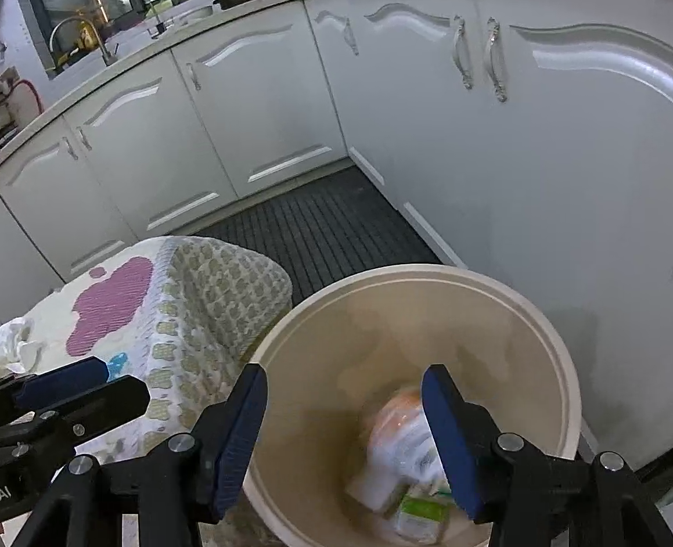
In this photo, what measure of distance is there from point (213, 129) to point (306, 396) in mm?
1097

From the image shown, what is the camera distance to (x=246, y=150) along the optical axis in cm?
123.9

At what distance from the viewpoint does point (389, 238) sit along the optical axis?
1027 millimetres

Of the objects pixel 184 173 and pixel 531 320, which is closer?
pixel 531 320

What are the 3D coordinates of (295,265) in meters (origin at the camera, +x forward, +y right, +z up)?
(1.068, -0.123, 0.023)

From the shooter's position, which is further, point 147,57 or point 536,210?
point 147,57

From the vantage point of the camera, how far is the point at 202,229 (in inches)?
53.50

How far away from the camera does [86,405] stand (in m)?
0.108

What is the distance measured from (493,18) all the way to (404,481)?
0.547 m

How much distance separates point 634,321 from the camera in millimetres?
279

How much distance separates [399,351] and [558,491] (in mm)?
338

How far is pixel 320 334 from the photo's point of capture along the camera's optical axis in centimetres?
34.0

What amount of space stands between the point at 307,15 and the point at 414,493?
51.05 inches

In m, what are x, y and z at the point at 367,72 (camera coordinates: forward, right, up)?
(0.762, 0.073, 0.480)

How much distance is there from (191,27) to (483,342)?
1187 millimetres

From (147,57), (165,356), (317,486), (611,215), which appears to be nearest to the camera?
(165,356)

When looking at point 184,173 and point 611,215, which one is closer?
point 611,215

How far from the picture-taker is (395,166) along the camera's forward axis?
89.8 cm

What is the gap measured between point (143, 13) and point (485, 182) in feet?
5.808

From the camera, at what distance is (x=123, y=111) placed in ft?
3.228

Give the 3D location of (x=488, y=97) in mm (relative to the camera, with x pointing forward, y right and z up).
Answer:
(395, 196, 229)

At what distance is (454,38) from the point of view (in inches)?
15.05

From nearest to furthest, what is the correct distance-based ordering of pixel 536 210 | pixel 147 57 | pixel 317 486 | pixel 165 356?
pixel 165 356 < pixel 317 486 < pixel 536 210 < pixel 147 57
